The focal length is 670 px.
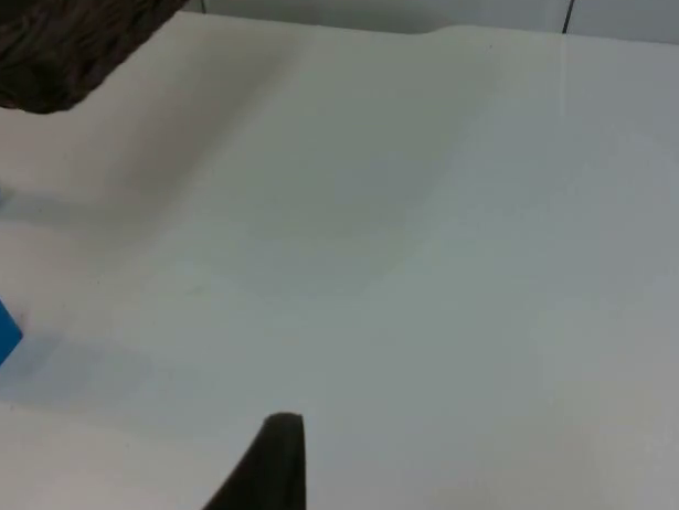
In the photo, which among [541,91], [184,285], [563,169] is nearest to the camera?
[184,285]

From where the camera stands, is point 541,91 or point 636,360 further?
point 541,91

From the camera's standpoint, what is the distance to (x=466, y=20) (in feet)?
2.42

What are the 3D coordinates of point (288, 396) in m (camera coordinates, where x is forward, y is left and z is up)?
(0.435, 0.033, -0.093)

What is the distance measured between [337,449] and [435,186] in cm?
25.2

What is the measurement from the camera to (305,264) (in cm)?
51.2

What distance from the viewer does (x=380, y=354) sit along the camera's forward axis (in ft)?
1.50

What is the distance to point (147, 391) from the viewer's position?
43.9cm

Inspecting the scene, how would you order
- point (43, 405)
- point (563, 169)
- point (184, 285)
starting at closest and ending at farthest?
point (43, 405) < point (184, 285) < point (563, 169)

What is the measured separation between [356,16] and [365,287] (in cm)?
38.9

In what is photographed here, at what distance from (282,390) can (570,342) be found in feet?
0.65

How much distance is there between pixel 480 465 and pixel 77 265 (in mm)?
327

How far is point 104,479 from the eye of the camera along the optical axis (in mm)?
399

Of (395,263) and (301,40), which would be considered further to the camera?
(301,40)

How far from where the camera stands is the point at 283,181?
575 mm

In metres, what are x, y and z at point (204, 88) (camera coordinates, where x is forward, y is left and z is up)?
(0.666, 0.132, 0.163)

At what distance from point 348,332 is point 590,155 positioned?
0.28 meters

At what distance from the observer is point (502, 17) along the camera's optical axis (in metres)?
0.73

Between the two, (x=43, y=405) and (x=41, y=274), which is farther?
(x=41, y=274)

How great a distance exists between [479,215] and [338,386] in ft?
0.64

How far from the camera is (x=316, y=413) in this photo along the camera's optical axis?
42.7 cm

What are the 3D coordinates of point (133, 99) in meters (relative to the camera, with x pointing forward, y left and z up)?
(0.655, 0.199, 0.149)

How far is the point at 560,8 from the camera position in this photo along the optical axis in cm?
71.0
